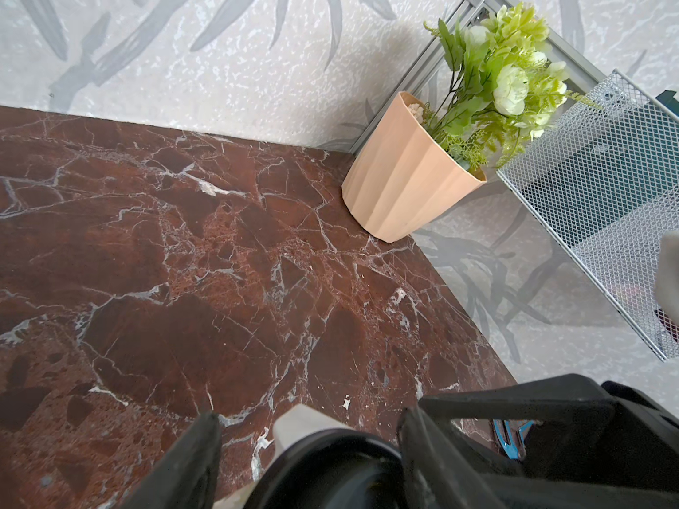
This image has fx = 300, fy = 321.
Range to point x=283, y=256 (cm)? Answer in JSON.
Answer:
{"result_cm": 39.0}
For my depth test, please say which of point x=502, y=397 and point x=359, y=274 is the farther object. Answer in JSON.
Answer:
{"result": "point x=359, y=274"}
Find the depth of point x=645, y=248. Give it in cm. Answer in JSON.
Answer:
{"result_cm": 47.7}
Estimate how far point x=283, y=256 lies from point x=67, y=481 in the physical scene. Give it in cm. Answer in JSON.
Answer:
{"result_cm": 27.5}
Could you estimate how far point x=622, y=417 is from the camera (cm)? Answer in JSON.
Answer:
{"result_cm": 13.5}
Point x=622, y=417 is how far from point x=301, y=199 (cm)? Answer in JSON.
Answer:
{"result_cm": 42.7}
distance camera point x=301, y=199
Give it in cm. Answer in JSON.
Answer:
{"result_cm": 49.3}
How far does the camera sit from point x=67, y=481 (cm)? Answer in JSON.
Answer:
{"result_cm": 16.3}
